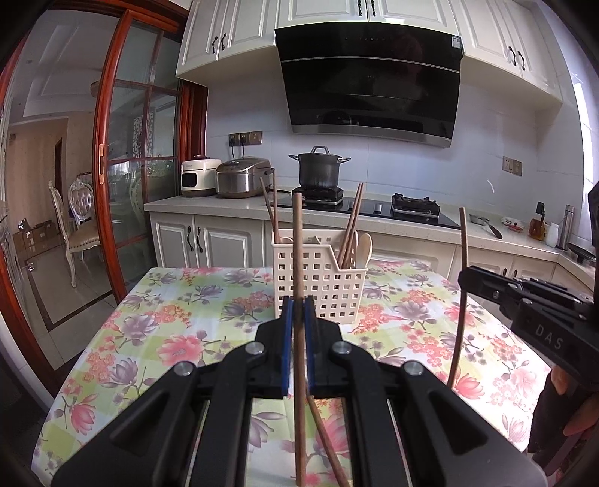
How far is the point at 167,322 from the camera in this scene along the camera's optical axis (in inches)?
13.82

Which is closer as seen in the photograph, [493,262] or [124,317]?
[124,317]

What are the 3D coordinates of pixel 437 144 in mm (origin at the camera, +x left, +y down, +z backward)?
(-750, -553, -990)

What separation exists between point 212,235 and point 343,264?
789mm

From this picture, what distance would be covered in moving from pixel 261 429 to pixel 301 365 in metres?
0.166

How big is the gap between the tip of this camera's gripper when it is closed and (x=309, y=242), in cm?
27.6

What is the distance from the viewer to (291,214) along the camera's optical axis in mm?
839

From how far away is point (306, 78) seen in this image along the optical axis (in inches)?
37.47

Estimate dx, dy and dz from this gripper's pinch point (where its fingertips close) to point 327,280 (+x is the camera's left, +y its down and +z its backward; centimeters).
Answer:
(-4.5, 1.6, -21.7)

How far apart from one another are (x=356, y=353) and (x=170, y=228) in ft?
4.100

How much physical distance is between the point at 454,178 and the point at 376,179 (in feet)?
1.593

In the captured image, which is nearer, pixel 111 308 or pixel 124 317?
pixel 124 317

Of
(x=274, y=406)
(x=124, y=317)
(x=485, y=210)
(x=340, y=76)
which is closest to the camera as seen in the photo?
(x=274, y=406)

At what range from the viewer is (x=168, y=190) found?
4.785 feet

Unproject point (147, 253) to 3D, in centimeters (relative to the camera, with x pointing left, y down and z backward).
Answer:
(103.8, 4.6, -134.5)

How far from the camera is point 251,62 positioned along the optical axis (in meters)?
1.011

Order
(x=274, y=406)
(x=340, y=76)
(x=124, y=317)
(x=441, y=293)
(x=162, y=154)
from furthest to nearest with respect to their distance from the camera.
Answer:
1. (x=162, y=154)
2. (x=340, y=76)
3. (x=441, y=293)
4. (x=124, y=317)
5. (x=274, y=406)

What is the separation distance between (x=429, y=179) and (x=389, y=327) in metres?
1.109

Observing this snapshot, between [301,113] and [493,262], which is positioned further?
[301,113]

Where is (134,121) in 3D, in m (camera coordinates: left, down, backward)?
(1.014, -0.773, -1.004)

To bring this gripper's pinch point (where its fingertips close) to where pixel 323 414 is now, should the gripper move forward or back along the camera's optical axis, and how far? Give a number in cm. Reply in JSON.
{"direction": "forward", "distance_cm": 8.5}

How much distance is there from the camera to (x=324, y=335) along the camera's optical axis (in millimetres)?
86

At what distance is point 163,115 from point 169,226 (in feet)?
2.783

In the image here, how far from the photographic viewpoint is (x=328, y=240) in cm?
40.8

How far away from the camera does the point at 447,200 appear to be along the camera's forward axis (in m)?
1.140

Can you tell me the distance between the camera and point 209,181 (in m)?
1.225

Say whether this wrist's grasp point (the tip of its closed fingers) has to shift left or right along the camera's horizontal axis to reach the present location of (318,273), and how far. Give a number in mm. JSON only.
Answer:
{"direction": "right", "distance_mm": 29}
